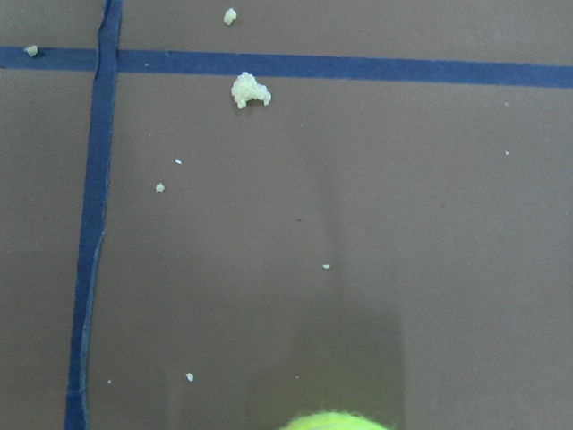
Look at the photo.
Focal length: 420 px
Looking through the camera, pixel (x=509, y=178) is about 17.2 cm away.
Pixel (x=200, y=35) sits 17.7 cm from the camera.
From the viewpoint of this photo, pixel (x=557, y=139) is 17.3 cm away.
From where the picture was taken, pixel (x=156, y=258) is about 16.9 cm away.
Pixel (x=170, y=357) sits 16.5 cm from the camera.
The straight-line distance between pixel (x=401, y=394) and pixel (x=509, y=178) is 9.8 cm.
